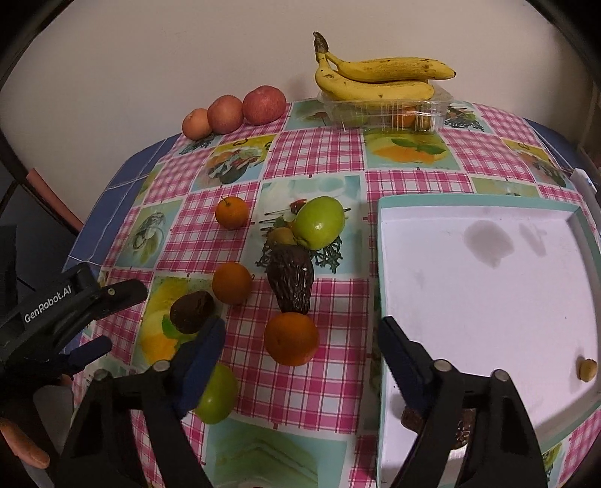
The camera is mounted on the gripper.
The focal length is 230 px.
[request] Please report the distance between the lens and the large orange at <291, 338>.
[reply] The large orange at <291, 338> sits about 14.2 centimetres away.
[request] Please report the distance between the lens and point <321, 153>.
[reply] Point <321, 153> sits about 26.2 centimetres away.
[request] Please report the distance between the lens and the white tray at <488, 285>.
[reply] The white tray at <488, 285> sits about 14.4 centimetres away.
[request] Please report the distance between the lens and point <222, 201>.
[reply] Point <222, 201> sits about 22.8 centimetres away.
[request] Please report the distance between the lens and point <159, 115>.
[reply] Point <159, 115> sits about 42.5 centimetres away.
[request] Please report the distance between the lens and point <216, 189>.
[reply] Point <216, 189> sits about 28.6 centimetres away.
